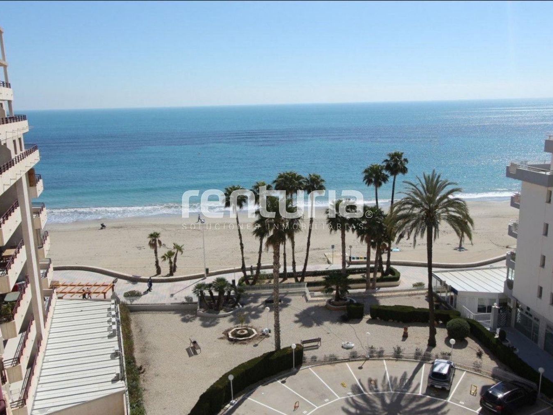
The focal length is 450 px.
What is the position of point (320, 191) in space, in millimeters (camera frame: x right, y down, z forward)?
(3780, -1394, 38793)

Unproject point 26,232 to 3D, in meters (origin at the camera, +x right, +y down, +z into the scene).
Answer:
(-11.82, 1.16, 21.35)

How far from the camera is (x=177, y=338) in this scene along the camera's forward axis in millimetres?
27903

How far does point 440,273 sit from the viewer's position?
3254cm

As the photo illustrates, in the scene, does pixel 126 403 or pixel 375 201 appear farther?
pixel 375 201

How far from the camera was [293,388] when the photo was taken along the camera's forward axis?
21.9 metres

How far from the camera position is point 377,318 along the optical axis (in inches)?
1181

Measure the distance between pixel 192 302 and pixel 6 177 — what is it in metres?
17.4

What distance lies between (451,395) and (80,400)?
655 inches

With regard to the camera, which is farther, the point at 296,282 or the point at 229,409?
the point at 296,282

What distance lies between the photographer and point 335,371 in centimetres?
2334

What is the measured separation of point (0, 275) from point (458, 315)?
25.1 m

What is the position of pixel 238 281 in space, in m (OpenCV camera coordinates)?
(-3.15, 6.11, 37.62)

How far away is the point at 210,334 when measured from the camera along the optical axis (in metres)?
28.3

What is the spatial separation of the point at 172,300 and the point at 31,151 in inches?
609

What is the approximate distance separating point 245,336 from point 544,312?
17.1 meters

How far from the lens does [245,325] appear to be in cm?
2923

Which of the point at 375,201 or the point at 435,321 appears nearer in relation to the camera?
the point at 435,321

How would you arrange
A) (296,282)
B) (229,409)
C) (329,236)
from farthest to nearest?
1. (329,236)
2. (296,282)
3. (229,409)

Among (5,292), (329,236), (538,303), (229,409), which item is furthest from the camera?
(329,236)

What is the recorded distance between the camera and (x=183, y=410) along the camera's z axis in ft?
68.1

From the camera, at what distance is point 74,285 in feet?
106

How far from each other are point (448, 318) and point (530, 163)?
1086 centimetres
